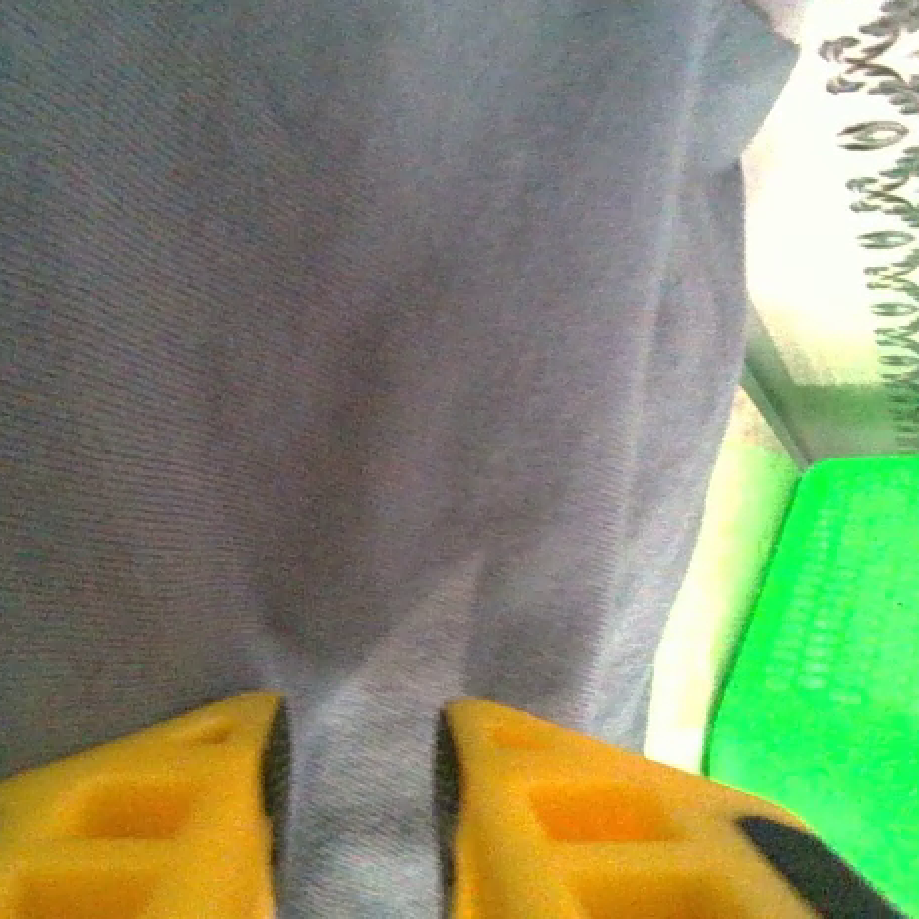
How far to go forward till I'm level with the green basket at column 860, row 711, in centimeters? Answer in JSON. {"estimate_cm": 14}
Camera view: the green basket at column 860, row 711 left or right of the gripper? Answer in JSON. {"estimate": "right"}
